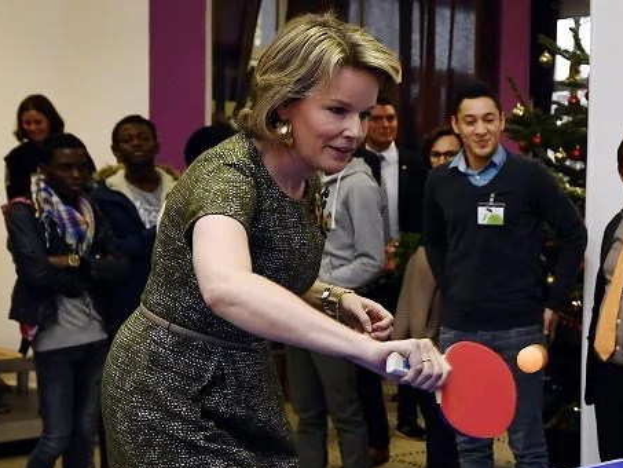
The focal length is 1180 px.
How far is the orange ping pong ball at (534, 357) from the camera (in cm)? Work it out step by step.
Endpoints: (516, 358), (547, 358)
Physical size: about 6.3 cm
Size in pixels = 547 - 516 = 31 px
Distance from the camera = focal length * physical size / size in pixels = 1180 * 6.3 / 31 = 239.8 cm
